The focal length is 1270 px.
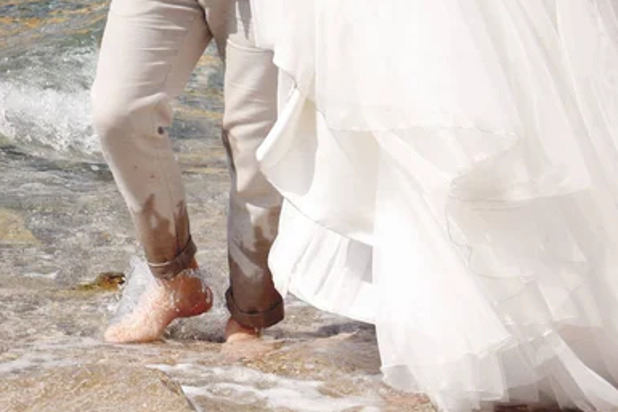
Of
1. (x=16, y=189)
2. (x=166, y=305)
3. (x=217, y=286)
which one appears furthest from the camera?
(x=16, y=189)

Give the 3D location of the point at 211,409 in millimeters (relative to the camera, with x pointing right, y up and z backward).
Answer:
(-231, -481, -2985)

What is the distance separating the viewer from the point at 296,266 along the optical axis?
3.08 m

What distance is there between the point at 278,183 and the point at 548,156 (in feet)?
2.07

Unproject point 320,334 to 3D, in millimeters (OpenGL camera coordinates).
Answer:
(34, -392, -3870)

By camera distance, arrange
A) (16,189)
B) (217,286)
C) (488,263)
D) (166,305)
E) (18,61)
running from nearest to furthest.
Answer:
(488,263)
(166,305)
(217,286)
(16,189)
(18,61)

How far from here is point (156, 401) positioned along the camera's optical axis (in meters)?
2.82

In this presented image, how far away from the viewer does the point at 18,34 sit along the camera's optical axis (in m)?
8.86

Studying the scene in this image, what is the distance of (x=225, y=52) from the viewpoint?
3325 mm

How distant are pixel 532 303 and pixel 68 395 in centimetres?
107

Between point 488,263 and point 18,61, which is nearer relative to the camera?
point 488,263

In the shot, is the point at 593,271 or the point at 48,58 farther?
the point at 48,58

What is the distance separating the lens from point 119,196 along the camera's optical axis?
5.77 meters

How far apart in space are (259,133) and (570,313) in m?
1.02

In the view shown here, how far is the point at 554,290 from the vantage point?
2.70 m

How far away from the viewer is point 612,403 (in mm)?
2773

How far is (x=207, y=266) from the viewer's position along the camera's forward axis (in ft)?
15.3

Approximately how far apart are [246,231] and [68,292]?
1.16 m

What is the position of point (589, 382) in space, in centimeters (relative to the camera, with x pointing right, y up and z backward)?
(62, -39, -278)

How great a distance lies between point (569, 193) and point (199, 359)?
1.32 meters

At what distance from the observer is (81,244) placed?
5.04 metres

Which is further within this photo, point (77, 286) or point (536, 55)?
point (77, 286)

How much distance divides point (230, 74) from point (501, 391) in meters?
1.12
